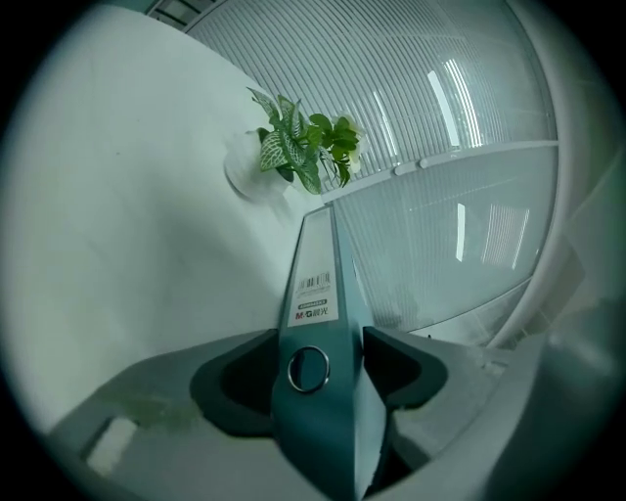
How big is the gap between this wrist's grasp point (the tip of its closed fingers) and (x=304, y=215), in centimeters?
20.1

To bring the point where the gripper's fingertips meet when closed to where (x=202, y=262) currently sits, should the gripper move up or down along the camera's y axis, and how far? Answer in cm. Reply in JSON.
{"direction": "up", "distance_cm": 4.8}

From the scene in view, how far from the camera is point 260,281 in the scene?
0.369 ft

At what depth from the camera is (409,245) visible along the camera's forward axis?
596 mm

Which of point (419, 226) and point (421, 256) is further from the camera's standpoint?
point (421, 256)

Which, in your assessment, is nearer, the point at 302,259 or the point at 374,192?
the point at 302,259

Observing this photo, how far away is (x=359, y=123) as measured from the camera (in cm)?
37.8

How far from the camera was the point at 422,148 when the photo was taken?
1.258 ft

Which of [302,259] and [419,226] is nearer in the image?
[302,259]

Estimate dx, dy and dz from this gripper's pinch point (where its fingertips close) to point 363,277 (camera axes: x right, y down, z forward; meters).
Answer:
(0.226, 0.067, 0.606)

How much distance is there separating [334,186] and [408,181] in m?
0.28

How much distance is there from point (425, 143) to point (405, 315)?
954 millimetres

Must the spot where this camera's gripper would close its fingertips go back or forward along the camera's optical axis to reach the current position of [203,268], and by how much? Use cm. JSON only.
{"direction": "back", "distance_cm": 3.9}

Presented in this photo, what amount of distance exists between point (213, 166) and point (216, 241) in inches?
2.46

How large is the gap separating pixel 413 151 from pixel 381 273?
1.775 feet

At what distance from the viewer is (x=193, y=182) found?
0.239 ft

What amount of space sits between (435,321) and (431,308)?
205mm

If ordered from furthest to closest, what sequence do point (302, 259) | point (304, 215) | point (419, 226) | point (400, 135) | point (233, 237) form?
point (419, 226)
point (400, 135)
point (304, 215)
point (302, 259)
point (233, 237)

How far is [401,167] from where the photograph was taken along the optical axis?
0.42 meters

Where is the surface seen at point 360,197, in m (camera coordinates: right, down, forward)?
(0.163, -0.209, 0.517)

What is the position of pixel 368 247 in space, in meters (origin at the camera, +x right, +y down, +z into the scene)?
(0.226, -0.028, 0.626)

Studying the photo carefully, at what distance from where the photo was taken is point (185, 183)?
6.7 centimetres

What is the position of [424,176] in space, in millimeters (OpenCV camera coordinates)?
(398, -283, 436)

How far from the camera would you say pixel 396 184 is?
0.47 meters

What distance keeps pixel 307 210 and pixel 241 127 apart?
0.19m

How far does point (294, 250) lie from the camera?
7.42 inches

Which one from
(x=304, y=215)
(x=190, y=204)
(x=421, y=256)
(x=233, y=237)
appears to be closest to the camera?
(x=190, y=204)
